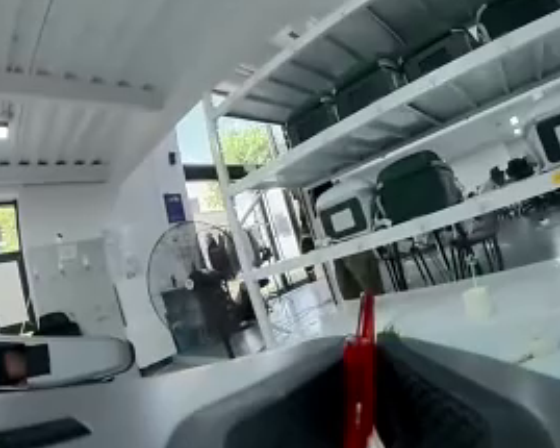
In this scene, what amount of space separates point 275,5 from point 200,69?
0.973m

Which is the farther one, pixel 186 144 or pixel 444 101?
pixel 186 144

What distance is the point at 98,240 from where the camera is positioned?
397.5 cm

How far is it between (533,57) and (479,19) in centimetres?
25.5

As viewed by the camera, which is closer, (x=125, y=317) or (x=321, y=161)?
(x=321, y=161)

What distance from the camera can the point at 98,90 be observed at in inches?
106.39

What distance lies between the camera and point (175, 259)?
15.558ft

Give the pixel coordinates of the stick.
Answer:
(361, 399)

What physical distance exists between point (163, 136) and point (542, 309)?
3630 mm

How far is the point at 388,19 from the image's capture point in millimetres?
1117

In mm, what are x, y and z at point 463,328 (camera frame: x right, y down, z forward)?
(558, 352, 870)

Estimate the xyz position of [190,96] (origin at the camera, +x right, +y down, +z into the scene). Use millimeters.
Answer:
(-883, -1159, 2897)

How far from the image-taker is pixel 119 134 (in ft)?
12.351

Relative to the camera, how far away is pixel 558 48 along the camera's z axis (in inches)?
28.20

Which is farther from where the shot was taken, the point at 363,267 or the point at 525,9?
the point at 363,267

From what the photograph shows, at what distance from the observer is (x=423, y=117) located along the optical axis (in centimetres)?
121.8

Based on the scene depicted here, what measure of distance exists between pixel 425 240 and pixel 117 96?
11.557 ft

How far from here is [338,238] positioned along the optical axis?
1379 mm
